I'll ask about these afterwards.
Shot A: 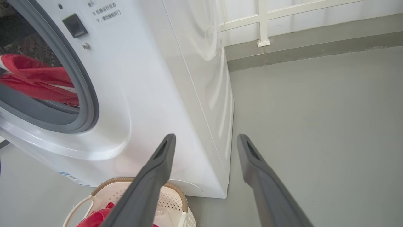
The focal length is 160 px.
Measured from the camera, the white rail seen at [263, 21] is 96 cm away.
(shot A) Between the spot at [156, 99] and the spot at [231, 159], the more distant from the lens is the spot at [231, 159].
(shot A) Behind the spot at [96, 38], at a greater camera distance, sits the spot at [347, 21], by 76 cm.
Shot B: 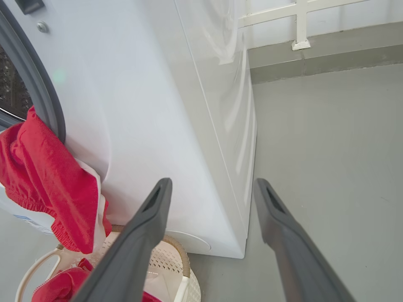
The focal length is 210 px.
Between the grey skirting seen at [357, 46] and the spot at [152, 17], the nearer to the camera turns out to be the spot at [152, 17].
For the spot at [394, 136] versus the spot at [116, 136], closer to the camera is the spot at [116, 136].
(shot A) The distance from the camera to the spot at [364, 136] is 48 cm.
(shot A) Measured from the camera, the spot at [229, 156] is 55 cm away.
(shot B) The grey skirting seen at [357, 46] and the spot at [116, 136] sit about 107 cm from each other.
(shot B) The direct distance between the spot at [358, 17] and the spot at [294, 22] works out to 32 cm.
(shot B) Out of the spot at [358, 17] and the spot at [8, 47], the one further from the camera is the spot at [358, 17].
